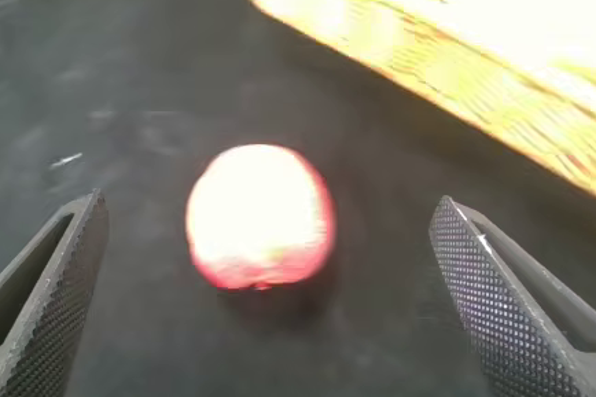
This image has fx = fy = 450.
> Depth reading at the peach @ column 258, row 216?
19.2 centimeters
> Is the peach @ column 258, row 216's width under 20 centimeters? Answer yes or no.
yes
